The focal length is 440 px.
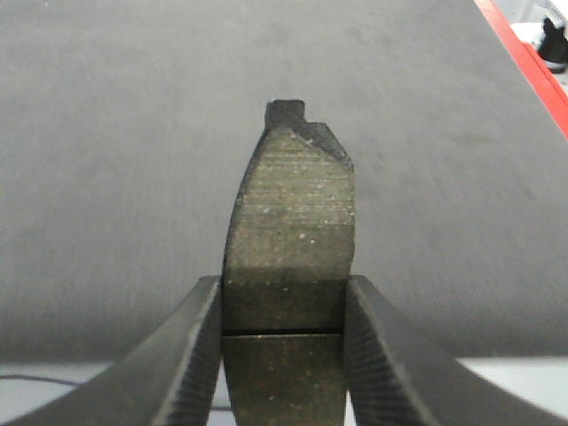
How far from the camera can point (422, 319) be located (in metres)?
0.336

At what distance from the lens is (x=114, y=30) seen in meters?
0.592

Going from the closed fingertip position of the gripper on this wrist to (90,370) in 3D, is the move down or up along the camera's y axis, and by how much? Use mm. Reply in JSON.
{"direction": "down", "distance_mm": 89}

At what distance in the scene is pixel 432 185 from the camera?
41.9 cm

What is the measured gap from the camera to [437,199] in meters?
0.408

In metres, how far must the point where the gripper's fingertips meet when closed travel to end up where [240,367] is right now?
0.022

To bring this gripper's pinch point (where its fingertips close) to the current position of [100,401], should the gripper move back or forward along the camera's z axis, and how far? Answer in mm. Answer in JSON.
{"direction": "back", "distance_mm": 57}

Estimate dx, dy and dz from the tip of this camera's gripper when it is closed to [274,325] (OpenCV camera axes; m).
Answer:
(-0.003, 0.005, 0.002)

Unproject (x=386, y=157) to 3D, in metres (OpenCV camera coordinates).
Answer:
(0.103, -0.042, 0.444)

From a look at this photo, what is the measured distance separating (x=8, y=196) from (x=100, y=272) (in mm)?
129

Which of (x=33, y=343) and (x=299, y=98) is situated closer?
(x=33, y=343)

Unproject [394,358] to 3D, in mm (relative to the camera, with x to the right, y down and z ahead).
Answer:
(20, 29, 79)

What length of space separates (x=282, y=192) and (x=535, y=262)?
33.2 centimetres

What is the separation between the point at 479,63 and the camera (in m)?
0.568

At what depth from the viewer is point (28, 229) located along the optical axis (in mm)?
376

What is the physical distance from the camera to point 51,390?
0.964 feet

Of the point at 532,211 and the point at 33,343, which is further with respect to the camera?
the point at 532,211

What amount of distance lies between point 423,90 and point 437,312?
0.290m

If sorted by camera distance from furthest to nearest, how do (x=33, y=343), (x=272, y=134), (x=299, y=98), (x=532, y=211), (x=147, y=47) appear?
(x=147, y=47) > (x=299, y=98) > (x=532, y=211) > (x=33, y=343) > (x=272, y=134)

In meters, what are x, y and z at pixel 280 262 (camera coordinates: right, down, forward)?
(-0.001, 0.017, 0.119)

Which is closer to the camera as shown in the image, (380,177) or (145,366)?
(145,366)

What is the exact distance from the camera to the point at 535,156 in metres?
0.448

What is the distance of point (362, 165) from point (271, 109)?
319 mm

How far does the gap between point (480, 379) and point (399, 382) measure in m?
0.013

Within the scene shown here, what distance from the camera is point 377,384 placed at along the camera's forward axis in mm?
87

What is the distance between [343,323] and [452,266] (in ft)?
0.890

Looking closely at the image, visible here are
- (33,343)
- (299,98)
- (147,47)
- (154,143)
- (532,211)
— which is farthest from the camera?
(147,47)
